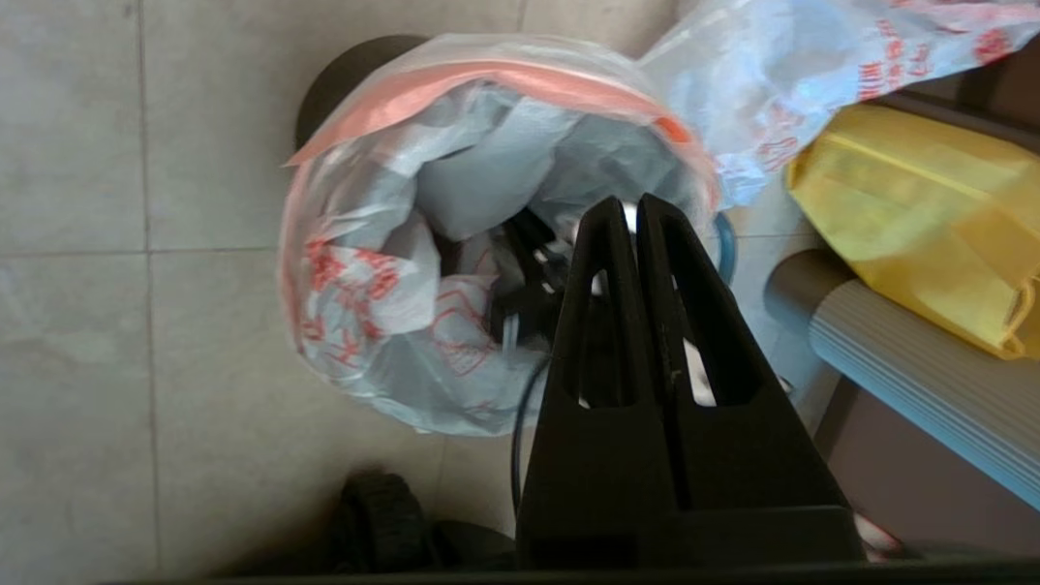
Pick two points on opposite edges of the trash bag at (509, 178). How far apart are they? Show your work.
Physical span ≈ 24.2 cm
Opposite edges: (320, 374), (626, 59)
Apparent span = √((626 - 320)² + (374 - 59)²) = 439 px
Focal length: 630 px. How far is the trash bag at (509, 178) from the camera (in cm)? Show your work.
Distance from the camera = focal length × physical span / apparent span = 630 × 24.2 / 439 = 34.7 cm
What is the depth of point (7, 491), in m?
0.544
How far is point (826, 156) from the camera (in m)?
0.799
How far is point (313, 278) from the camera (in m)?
0.311
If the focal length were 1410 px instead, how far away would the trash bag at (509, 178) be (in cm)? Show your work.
Distance from the camera = focal length × physical span / apparent span = 1410 × 24.2 / 439 = 77.7 cm
